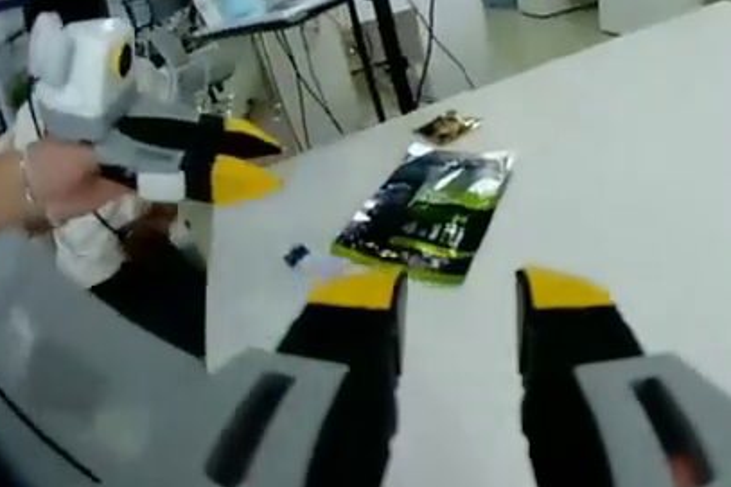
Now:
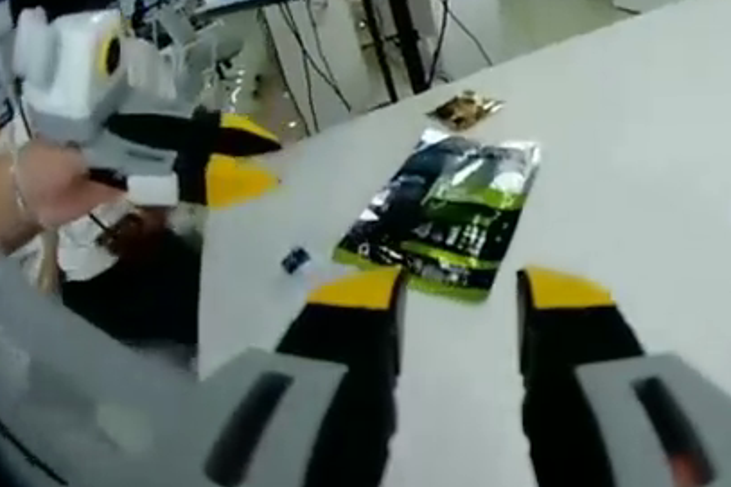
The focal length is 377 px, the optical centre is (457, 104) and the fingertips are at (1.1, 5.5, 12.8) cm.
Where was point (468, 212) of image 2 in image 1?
[449, 212]
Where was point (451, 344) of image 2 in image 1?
[449, 341]
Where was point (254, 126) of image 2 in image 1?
[257, 131]
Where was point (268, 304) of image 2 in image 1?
[270, 301]
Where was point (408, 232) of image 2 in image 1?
[396, 230]
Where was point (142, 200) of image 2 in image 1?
[151, 196]
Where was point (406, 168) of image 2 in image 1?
[395, 177]
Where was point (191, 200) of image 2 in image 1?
[197, 197]
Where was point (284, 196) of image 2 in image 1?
[286, 197]
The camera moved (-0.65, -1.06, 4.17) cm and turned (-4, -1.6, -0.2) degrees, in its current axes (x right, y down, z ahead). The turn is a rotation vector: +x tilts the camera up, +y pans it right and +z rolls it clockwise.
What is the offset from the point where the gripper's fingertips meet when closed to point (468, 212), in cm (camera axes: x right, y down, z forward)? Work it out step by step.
Match in image 1: (449, 212)
Lens distortion: small
With the camera's turn undone = (449, 212) rotated by (4, 1.6, 0.2) degrees = (459, 184)
Disparity in y = 184 - 212 = -28 px
Pixels from centre = 184 - 104 = 80 px
Depth = (focal length * move down - pixels from centre * move ahead) / disparity = (377 * (-1.06) - 80 * 4.17) / (-28) = (-399.62 - 333.6) / (-28) = -733.22 / (-28) = 26.2 cm
Right of the camera ~ 0.8 cm
Down from the camera ~ 7.8 cm
From the fingertips = (right, down, depth) - fingertips = (0.8, 7.8, 26.2) - (1.1, 5.5, 12.8) = (-0.3, 2.3, 13.4) cm
Would closing now pinch that exact spot? no
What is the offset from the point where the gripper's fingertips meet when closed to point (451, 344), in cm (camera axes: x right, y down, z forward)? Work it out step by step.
Match in image 1: (449, 341)
Lens distortion: too large to triangulate
Depth ~ 17.7 cm
Right of the camera ~ -0.3 cm
Down from the camera ~ 13.2 cm
From the fingertips = (right, down, depth) - fingertips = (-0.3, 13.2, 17.7) - (1.1, 5.5, 12.8) = (-1.4, 7.7, 4.9) cm
Would closing now pinch that exact spot? no
